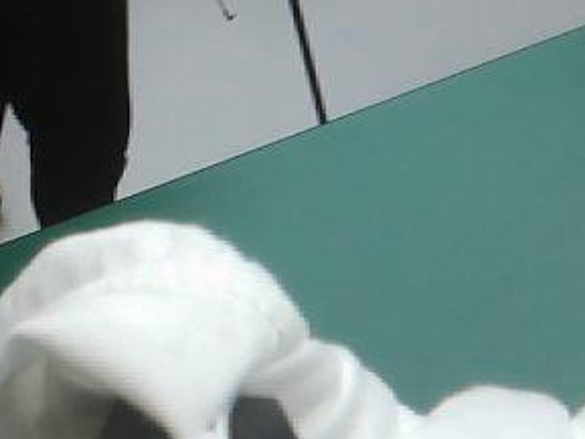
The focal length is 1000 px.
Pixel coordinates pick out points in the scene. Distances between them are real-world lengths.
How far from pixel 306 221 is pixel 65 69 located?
535mm

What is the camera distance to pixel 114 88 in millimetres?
1300

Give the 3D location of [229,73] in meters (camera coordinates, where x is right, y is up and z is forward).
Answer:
(-0.136, 0.318, 2.167)

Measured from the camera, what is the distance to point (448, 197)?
821mm

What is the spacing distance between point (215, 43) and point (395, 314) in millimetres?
1609

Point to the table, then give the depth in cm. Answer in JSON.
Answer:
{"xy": [511, 217], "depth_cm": 80.2}

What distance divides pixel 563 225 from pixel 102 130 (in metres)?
0.72

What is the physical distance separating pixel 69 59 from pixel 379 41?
45.48 inches

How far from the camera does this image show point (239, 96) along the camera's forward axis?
211.4 centimetres

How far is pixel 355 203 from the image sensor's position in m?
0.82

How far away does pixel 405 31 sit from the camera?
2.27 m

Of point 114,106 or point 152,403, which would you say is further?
point 114,106

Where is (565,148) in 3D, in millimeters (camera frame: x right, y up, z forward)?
(225, 59, 857)

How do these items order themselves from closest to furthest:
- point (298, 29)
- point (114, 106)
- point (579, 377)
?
point (579, 377)
point (114, 106)
point (298, 29)

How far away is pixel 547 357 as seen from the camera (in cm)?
70.5

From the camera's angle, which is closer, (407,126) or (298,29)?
(407,126)

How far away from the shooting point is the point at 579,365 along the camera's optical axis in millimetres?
699

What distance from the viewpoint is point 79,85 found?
1248 mm
